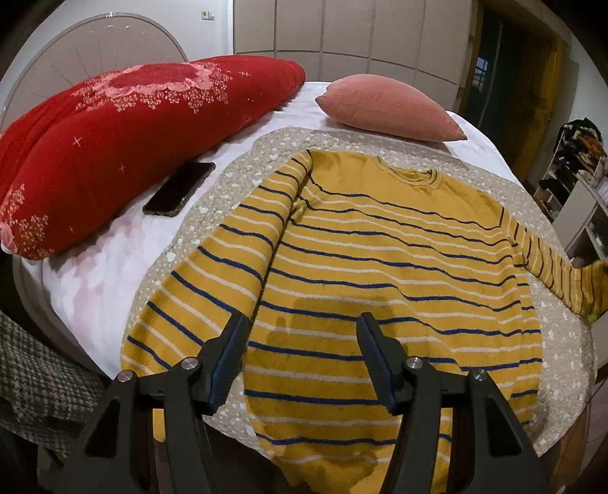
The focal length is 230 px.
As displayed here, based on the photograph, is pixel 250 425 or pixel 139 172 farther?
pixel 139 172

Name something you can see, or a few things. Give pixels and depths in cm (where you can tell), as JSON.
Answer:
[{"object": "pink pillow", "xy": [387, 110], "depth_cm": 47.4}, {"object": "black phone", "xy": [178, 189], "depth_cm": 34.9}, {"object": "big red quilt", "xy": [114, 144], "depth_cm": 23.6}, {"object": "checked cloth", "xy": [33, 379]}, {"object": "beige dotted blanket", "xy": [562, 342]}]

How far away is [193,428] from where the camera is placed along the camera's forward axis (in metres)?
0.04

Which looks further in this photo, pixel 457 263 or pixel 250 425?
pixel 457 263

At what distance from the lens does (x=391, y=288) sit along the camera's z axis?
0.22 meters

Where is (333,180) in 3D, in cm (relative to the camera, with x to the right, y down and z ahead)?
(5.2, -11.9, 36.1)

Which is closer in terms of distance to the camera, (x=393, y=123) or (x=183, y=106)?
(x=183, y=106)

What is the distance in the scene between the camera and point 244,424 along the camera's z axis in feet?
0.53

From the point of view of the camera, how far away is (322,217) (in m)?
0.30

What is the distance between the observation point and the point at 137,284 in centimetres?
22.6

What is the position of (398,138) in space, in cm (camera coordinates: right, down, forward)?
(27.3, -32.4, 55.7)

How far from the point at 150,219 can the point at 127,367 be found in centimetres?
23.4

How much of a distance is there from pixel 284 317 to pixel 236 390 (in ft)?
0.26

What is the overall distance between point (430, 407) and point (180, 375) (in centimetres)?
8.2

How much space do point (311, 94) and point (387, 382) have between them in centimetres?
111.5

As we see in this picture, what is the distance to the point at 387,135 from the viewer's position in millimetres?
564

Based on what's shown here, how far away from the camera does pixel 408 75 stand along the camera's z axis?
1.42 m

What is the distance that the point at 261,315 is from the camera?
20.3 centimetres
